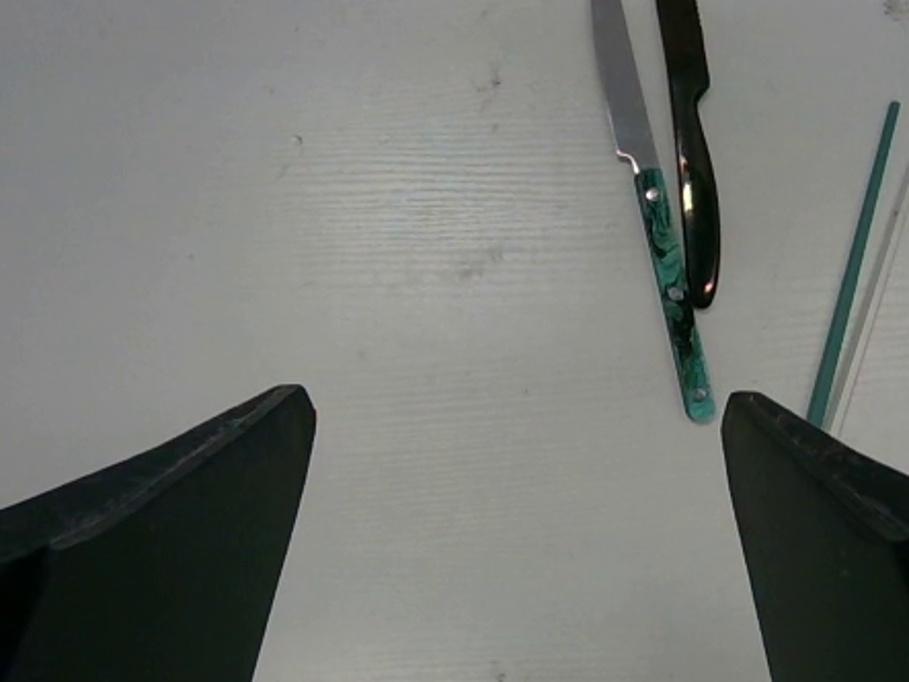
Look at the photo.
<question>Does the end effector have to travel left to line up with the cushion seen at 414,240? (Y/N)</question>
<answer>not found</answer>
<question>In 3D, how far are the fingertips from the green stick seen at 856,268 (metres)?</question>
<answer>0.259</answer>
